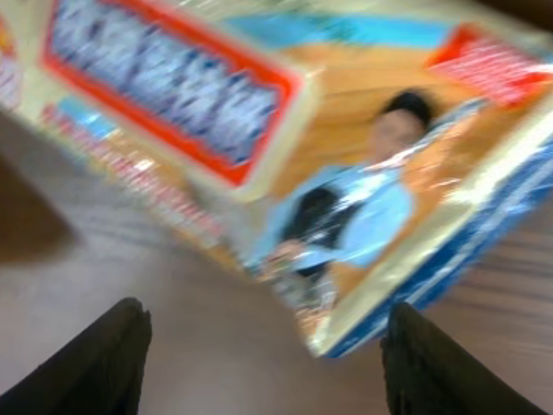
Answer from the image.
By how much, and which way, is the packet seen at (x=335, y=118) off to the side of the gripper in centimetres? Roughly is fine.

My estimate is 2 centimeters to the right.

Which one, up or down in the camera frame, makes the tool point straight at the packet seen at (x=335, y=118)?

Head up to aim at the packet seen at (x=335, y=118).

How far does the packet seen at (x=335, y=118) lie from the point of view of this shot in centimetres? Roughly is fine.

That's 14 centimeters.

